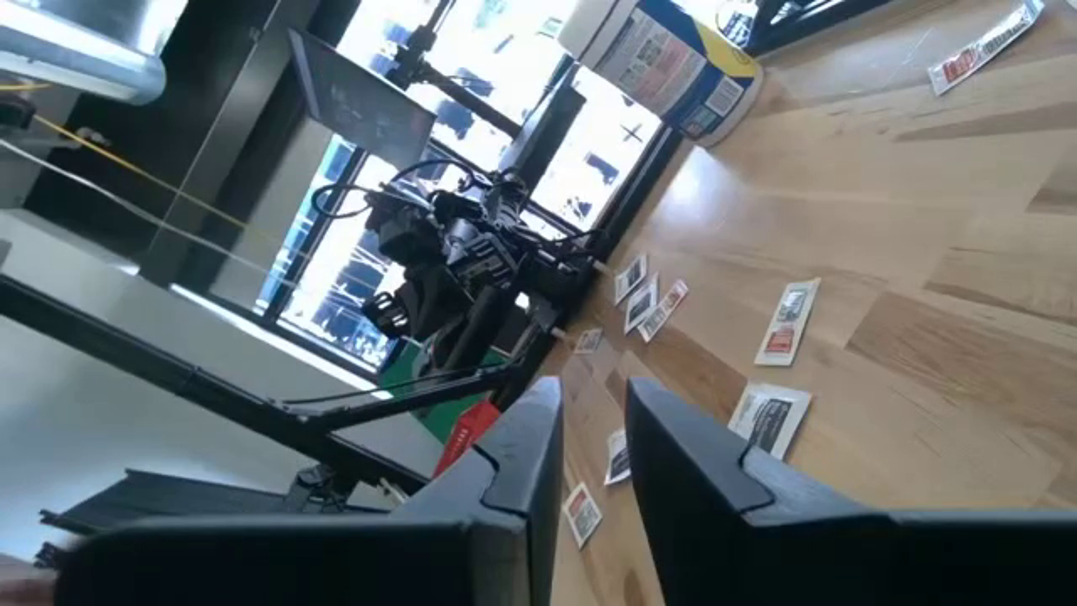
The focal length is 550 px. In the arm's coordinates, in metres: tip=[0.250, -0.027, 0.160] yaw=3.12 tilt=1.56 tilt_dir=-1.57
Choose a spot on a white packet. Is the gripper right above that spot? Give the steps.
White packet: at (783, 335)
Where the gripper would land: below the image
Offset right in the image ~ -0.003 m
Offset up in the image ~ 0.218 m
Image right, in the arm's axes = (cos(yaw), sin(yaw)) = (cos(3.12), sin(3.12)) = (-1.000, 0.022)
Image up, in the arm's axes = (-sin(yaw), cos(yaw)) = (-0.022, -1.000)
Move = offset right * image right + offset up * image up = -0.003 * (-1.000, 0.022) + 0.218 * (-0.022, -1.000) = (-0.002, -0.218) m
New position = tip + move = (0.250, -0.027) + (-0.002, -0.218) = (0.248, -0.245) m
Length of the move = sqrt((-0.002)**2 + (-0.218)**2) = 0.218 m
Lined up (within 0.02 m)? 0.218 >= 0.02, so no
